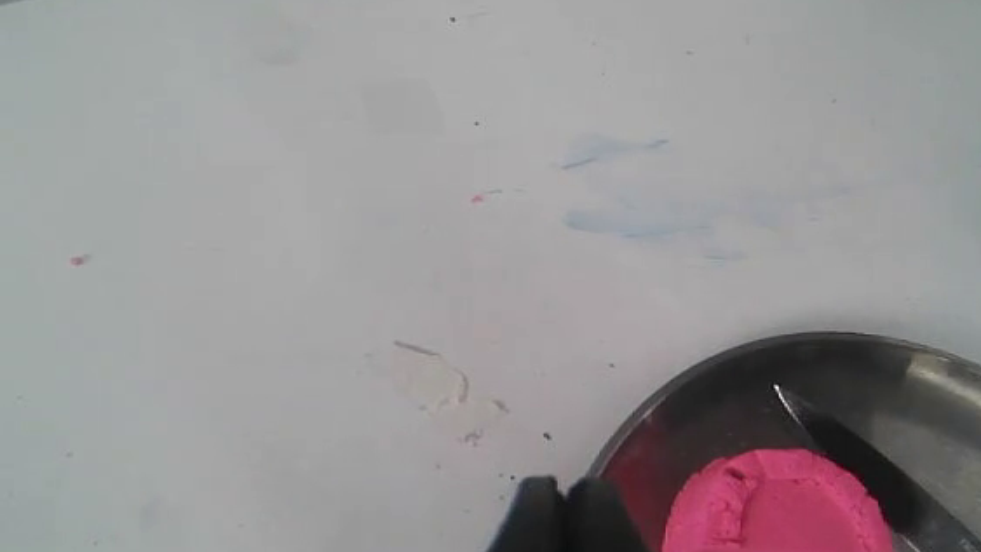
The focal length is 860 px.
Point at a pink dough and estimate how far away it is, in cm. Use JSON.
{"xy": [764, 518], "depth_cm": 27.4}
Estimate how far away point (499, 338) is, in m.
0.322
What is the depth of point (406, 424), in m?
0.297
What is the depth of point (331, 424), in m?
0.292
